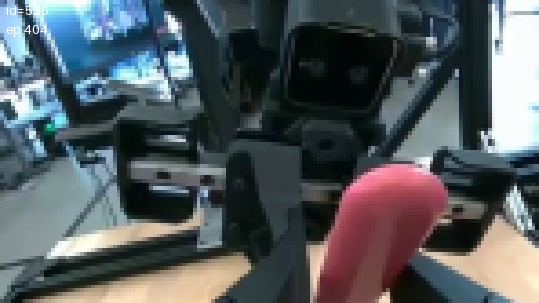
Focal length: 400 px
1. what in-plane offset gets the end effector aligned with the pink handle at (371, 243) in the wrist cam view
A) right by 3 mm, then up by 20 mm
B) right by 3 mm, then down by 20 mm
A
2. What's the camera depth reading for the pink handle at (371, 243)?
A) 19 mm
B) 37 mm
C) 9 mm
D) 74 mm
D
